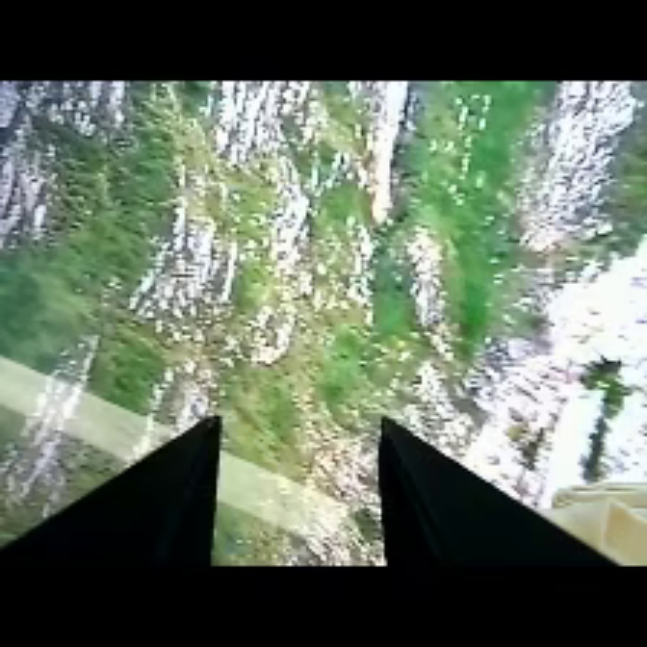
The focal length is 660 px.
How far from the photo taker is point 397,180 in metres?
0.367

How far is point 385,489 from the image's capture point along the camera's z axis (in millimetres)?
156

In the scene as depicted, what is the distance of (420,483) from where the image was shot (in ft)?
0.421

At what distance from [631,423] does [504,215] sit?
13.4 cm

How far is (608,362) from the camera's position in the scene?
0.363m

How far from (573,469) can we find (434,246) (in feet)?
0.484

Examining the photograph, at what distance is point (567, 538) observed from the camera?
106 millimetres

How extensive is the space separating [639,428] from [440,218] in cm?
15.9

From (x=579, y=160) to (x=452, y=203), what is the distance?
0.221ft

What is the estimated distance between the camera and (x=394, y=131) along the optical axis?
0.364 metres

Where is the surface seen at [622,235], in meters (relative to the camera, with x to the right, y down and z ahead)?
(0.180, -0.066, 0.351)

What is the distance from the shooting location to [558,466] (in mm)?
374

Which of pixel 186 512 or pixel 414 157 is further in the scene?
pixel 414 157

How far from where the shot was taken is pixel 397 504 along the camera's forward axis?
0.145m

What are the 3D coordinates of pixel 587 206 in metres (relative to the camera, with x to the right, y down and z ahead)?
(0.163, -0.081, 0.353)

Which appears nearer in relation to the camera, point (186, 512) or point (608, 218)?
point (186, 512)

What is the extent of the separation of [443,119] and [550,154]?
5.9 cm

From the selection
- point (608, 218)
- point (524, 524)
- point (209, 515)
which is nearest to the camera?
point (524, 524)

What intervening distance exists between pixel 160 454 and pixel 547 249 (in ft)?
0.949

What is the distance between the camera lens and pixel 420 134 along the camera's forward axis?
362mm

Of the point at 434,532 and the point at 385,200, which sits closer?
the point at 434,532

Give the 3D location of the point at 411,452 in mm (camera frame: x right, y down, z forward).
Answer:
(28, 20, 143)

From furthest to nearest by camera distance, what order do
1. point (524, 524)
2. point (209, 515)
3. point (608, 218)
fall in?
point (608, 218), point (209, 515), point (524, 524)
